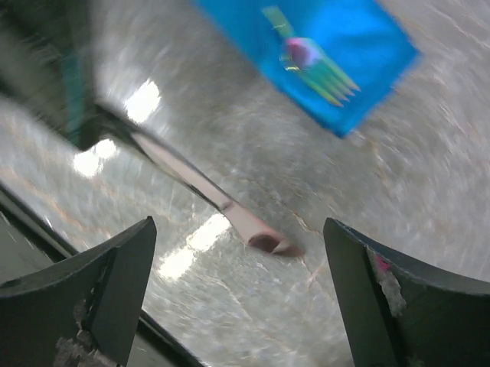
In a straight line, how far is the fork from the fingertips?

approximately 146 millimeters

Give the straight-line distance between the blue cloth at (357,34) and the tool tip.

approximately 170 millimeters

